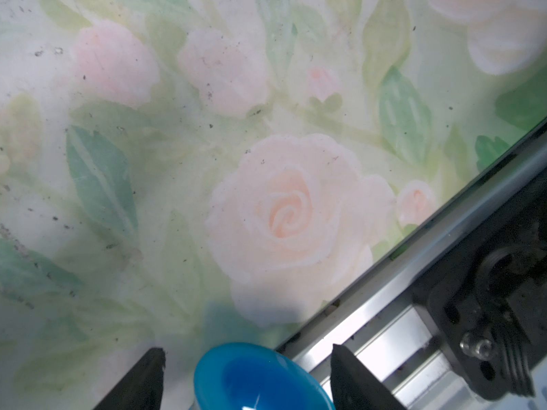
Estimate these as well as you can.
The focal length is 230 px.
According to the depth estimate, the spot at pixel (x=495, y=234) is 0.132m from the camera.
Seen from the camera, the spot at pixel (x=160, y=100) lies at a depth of 0.103m.
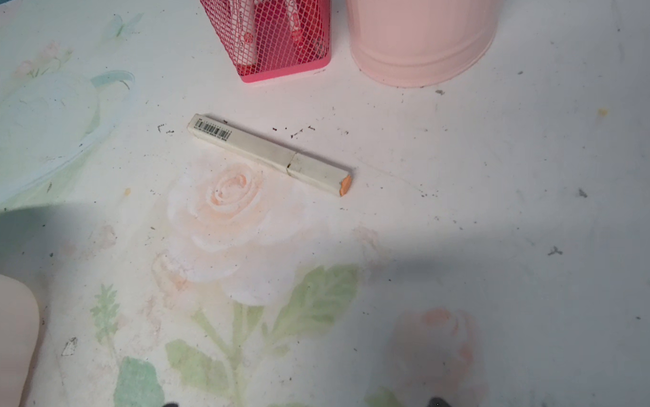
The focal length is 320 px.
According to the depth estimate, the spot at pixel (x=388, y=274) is 0.173m from the camera.
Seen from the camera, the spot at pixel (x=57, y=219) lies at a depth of 0.239m.
